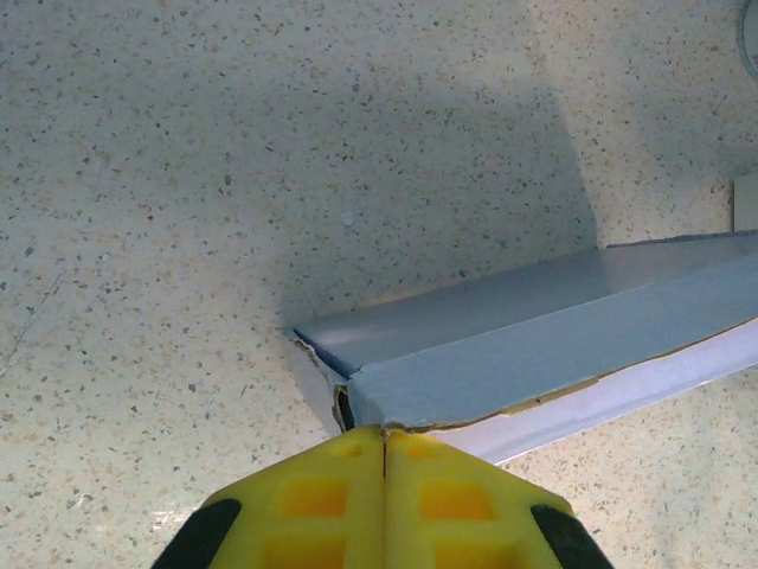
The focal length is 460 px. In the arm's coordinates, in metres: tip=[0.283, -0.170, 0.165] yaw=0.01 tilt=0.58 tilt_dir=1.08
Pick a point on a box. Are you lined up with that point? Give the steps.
Box: pixel (503, 364)
Spot straight below the gripper: (303, 362)
Error right in the image ≈ 0.033 m
Error up in the image ≈ 0.016 m
Image right, in the arm's axes = (cos(yaw), sin(yaw)) = (cos(0.01), sin(0.01)) = (1.000, 0.010)
Image up, in the arm's axes = (-sin(yaw), cos(yaw)) = (-0.010, 1.000)
Move = error right × image right + error up × image up = 0.033 × (1.000, 0.010) + 0.016 × (-0.010, 1.000) = (0.033, 0.016) m
Target = tip + move = (0.283, -0.170) + (0.033, 0.016) = (0.316, -0.154) m
Length of the move = √(0.033² + 0.016²) = 0.037 m
Lined up (within 0.02 m)? 0.037 ≥ 0.02, so no
